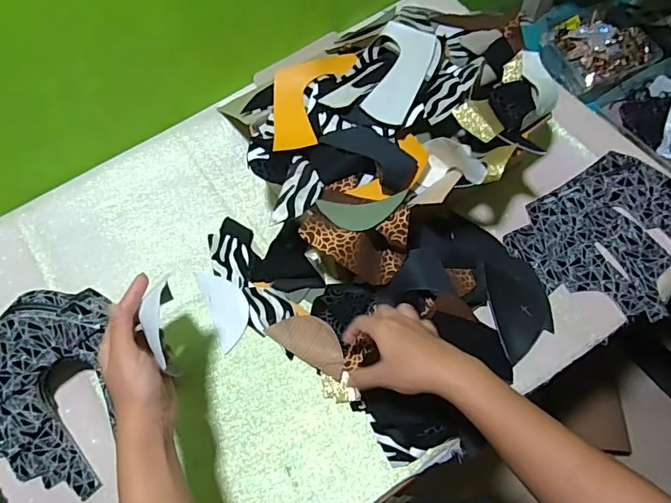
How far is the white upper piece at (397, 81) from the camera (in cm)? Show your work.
Edges: (414, 27), (387, 124)
True span ≈ 11.8 cm
Span in pixels = √((414 - 387)² + (124 - 27)²) = 101 px
Focal length ≈ 490 px
Depth = focal length · true span / span in pixels = 490 · 11.8 / 101 = 57.2 cm
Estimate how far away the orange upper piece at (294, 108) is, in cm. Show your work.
Edges: (315, 58), (315, 145)
True span ≈ 10.8 cm
Span in pixels = 145 - 58 = 87 px
Depth = focal length · true span / span in pixels = 490 · 10.8 / 87 = 60.8 cm
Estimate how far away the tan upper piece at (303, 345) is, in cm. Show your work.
Edges: (269, 326), (343, 371)
True span ≈ 10.5 cm
Span in pixels = √((343 - 269)² + (371 - 326)²) = 87 px
Depth = focal length · true span / span in pixels = 490 · 10.5 / 87 = 59.1 cm
